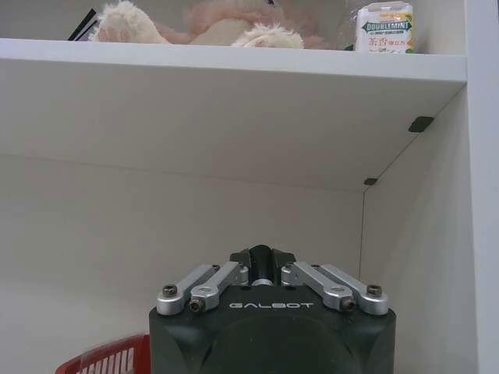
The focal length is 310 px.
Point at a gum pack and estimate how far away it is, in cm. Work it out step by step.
Position in the image: (387, 27)
Edges: (355, 27), (412, 27)
Span in the image = 412 − 355 = 57 px
True span ≈ 4.0 cm
Distance from the camera = focal length × true span ÷ span in the image = 310 × 4.0 ÷ 57 = 21.8 cm
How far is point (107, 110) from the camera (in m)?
0.27
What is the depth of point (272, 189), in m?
0.40
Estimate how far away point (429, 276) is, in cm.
18.2
